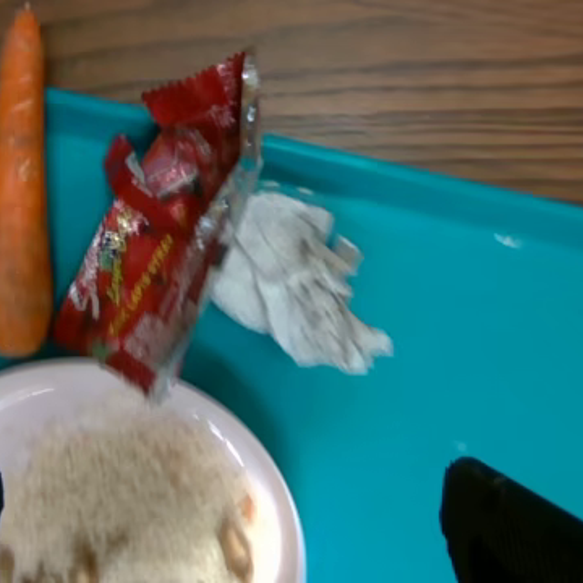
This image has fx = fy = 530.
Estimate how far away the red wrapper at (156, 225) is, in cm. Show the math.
Physical span ≈ 11.9 cm
Edge pixels: (102, 360), (222, 63)
Apparent span = √((222 - 102)² + (360 - 63)²) = 320 px
Distance = focal length × physical span / apparent span = 530 × 11.9 / 320 = 19.7 cm
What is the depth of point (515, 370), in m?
0.243
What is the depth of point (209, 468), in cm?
23.2
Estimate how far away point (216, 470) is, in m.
0.232
